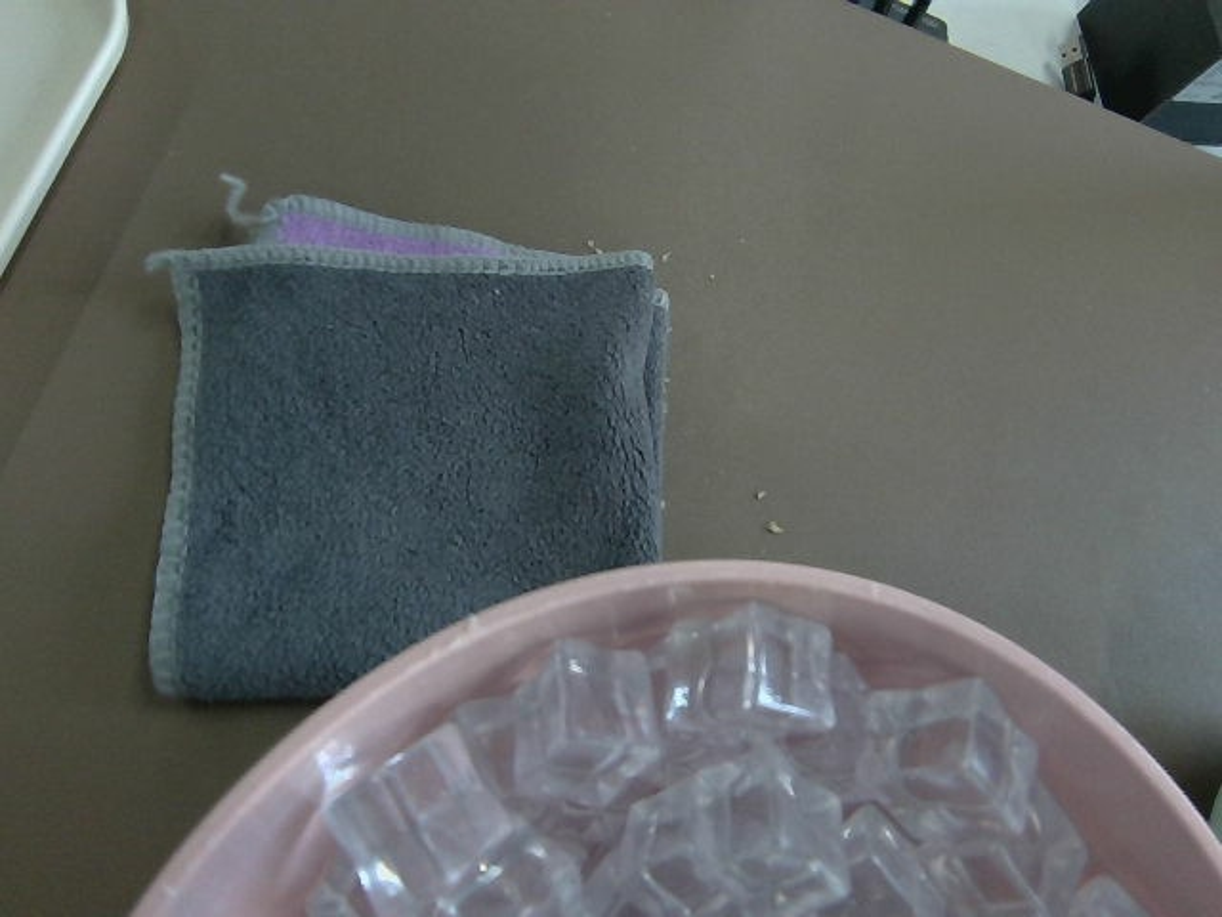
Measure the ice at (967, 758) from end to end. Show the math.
Actual size: about 3.2 cm
Edges: (859, 773), (1035, 749)
Size in pixels = sqrt((1035 - 859)^2 + (773 - 749)^2) = 178 px
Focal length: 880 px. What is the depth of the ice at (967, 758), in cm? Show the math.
Depth = focal length * actual size / size in pixels = 880 * 3.2 / 178 = 15.8 cm
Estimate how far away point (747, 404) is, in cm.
26.4
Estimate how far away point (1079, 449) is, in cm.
28.3
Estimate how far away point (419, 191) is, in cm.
26.0
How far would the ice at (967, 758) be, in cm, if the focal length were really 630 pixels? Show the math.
Depth = focal length * actual size / size in pixels = 630 * 3.2 / 178 = 11.3 cm
